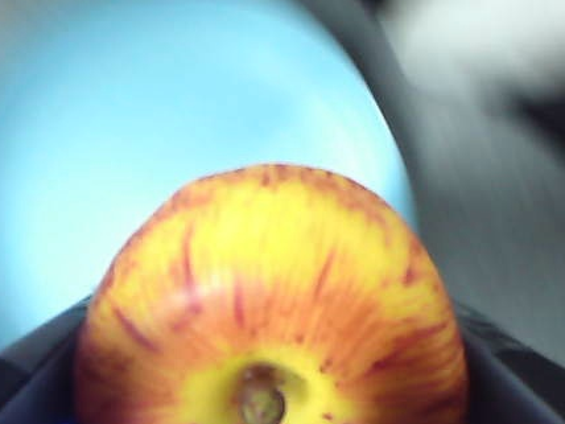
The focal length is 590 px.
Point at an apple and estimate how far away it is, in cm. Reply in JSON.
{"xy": [272, 318], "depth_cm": 8.5}
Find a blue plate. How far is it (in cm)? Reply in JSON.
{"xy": [157, 74], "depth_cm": 27.4}
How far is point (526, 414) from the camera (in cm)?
8.9
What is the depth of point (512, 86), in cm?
25.0
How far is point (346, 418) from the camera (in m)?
0.089
